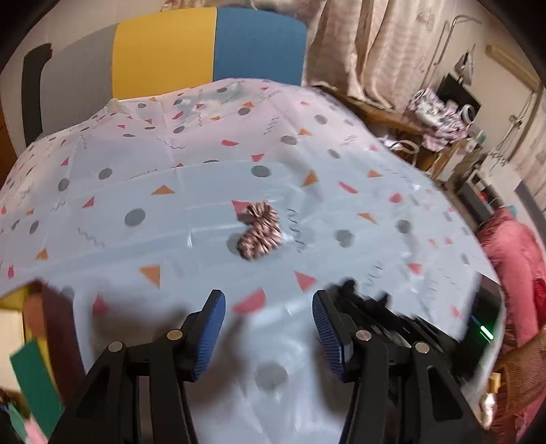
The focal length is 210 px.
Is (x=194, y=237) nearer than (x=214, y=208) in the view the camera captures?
Yes

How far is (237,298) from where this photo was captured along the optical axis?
200mm

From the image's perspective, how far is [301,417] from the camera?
13.6 centimetres

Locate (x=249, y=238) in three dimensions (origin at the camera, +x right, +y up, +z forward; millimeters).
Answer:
(-21, 0, 226)

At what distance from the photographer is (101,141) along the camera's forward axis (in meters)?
0.307

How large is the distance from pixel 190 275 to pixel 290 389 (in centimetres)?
14.9

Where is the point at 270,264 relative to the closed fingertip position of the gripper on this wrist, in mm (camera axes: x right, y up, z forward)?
(3, 7, 99)

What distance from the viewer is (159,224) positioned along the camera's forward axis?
0.229m

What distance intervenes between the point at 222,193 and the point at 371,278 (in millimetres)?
228

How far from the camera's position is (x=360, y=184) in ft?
1.150

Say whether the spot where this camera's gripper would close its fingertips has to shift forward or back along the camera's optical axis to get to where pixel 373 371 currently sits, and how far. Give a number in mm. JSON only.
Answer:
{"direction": "back", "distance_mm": 76}

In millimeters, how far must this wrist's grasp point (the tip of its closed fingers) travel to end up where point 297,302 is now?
89

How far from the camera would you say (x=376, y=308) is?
0.177 meters

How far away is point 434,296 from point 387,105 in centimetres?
110.3

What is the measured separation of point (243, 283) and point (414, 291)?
236 millimetres

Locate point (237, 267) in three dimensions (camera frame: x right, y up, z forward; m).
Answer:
(-0.033, -0.031, 0.220)

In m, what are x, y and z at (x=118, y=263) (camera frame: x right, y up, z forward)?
(-0.166, -0.028, 0.189)

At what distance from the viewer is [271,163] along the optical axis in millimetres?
342

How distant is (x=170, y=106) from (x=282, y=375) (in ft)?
2.265

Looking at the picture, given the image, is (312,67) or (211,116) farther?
(312,67)

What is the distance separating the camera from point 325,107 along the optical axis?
0.469 meters

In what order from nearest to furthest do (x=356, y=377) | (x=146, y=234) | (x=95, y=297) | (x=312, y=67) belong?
(x=356, y=377), (x=95, y=297), (x=146, y=234), (x=312, y=67)

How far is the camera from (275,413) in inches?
5.39

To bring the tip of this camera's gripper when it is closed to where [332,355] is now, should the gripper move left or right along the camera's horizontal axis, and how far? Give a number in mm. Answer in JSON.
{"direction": "right", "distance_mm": 27}

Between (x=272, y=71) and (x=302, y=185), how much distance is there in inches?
25.47

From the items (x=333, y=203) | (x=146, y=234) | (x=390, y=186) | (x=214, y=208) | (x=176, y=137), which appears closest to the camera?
(x=146, y=234)

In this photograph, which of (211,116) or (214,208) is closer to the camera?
(214,208)
